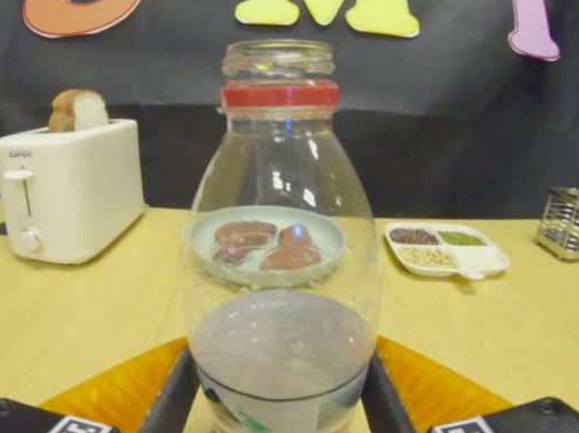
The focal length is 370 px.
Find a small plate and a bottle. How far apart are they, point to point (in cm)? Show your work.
Small plate: pixel (329, 239), depth ≈ 9.6 cm
Bottle: pixel (284, 279), depth ≈ 9.3 cm
Difference across the image ≈ 1.7 cm
Depth difference = 9.6 − 9.3 = 0.3 cm
Straight-line distance = √(difference across the image² + depth difference²) = √(1.7² + 0.3²) = 1.7 cm
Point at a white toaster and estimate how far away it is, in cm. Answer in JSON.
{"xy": [67, 171], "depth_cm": 35.3}
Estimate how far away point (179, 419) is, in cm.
9.8
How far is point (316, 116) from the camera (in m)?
0.099
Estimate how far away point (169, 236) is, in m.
0.493
